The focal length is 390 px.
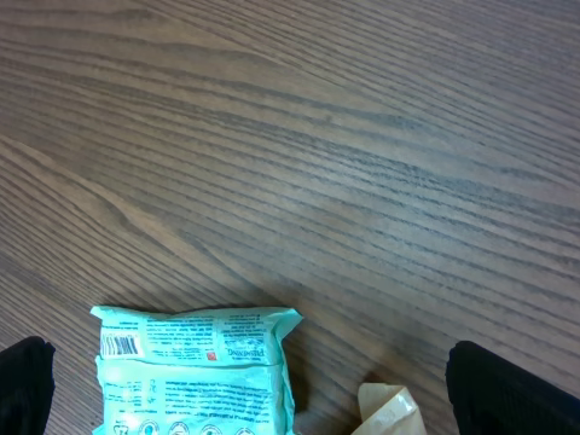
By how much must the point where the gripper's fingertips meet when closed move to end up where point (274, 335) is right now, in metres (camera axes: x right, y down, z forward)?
(0.000, 0.026, 0.107)

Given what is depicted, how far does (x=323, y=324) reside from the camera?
0.228 metres

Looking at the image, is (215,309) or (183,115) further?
(183,115)

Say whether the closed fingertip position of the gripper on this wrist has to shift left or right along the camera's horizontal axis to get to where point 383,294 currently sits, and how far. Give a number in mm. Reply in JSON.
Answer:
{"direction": "right", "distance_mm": 60}

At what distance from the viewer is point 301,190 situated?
0.770 feet

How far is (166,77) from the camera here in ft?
0.817

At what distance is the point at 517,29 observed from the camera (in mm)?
228

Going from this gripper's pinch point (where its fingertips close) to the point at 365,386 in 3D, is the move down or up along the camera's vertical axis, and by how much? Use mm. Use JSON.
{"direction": "down", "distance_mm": 59}

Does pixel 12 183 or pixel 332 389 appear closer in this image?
pixel 332 389

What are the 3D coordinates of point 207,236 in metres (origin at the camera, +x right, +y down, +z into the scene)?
(-0.051, 0.012, 0.239)

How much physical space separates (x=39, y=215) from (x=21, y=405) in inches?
8.35

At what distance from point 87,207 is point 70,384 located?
0.380 ft

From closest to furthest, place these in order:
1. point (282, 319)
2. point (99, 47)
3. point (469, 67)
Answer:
point (282, 319) < point (469, 67) < point (99, 47)

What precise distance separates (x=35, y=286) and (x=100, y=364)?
0.075 m

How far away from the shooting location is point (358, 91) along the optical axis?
0.771ft

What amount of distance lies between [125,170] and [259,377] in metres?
0.153

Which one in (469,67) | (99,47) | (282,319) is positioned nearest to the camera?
(282,319)

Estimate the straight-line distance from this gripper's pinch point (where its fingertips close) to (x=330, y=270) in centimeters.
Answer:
13.8

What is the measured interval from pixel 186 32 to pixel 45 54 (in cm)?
10.5

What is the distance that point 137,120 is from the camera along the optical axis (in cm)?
24.9

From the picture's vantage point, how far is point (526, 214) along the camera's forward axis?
22.1 cm

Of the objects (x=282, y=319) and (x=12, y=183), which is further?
(x=12, y=183)

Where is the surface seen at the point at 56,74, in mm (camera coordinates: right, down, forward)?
(-162, -100, 258)

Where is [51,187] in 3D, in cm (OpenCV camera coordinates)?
(-16.2, -2.0, 25.3)

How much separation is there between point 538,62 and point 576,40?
2.2 cm

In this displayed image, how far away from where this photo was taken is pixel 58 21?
26.1 cm

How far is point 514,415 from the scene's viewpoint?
0.076 meters
